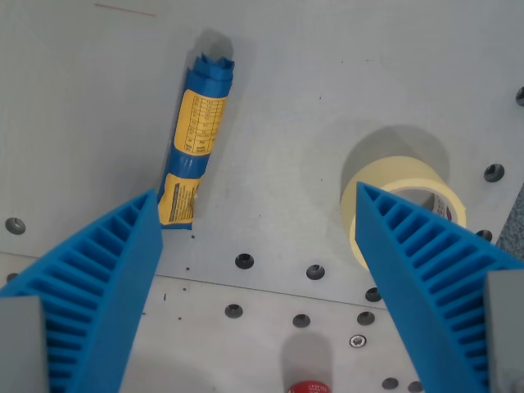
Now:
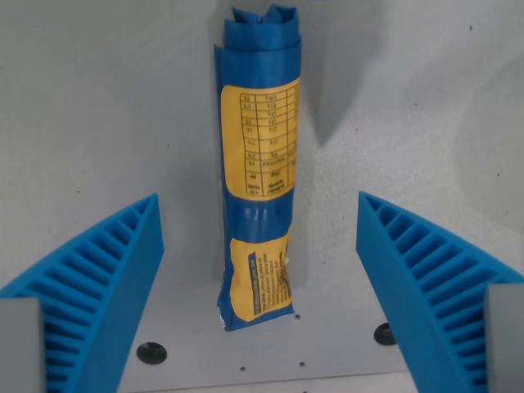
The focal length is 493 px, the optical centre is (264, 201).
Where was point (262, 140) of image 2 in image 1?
[199, 122]
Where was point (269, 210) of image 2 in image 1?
[193, 161]
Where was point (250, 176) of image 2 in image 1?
[188, 139]
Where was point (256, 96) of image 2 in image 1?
[202, 99]
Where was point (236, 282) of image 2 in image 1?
[164, 198]
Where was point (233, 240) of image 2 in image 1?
[169, 174]
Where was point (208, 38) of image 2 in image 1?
[185, 61]
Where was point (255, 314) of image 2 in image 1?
[169, 221]
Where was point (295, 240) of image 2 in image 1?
[204, 186]
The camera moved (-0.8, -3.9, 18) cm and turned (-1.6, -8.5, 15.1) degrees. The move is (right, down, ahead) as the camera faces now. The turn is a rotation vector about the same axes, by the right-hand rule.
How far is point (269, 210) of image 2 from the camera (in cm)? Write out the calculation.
Match in image 1: (193, 161)
Lens distortion: small
Without the rotation = (193, 161) rotated by (1.6, 8.5, -15.1) degrees = (256, 158)
Parallax in y = 158 − 210 = -52 px
Pixels from centre = 158 − 201 = -43 px
Depth = (focal length × move down − pixels from centre × move ahead) / parallax = (493 × (-3.9) − (-43) × 18) / (-52) = (-1922.7 − (-774)) / (-52) = -1148.7 / (-52) = 22.1 cm
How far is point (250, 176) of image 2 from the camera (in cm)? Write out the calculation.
Match in image 1: (188, 139)
Lens distortion: small
Without the rotation = (188, 139) rotated by (1.6, 8.5, -15.1) degrees = (246, 138)
Parallax in y = 138 − 176 = -38 px
Pixels from centre = 138 − 201 = -63 px
Depth = (focal length × move down − pixels from centre × move ahead) / parallax = (493 × (-3.9) − (-63) × 18) / (-38) = (-1922.7 − (-1134)) / (-38) = -788.7 / (-38) = 20.8 cm
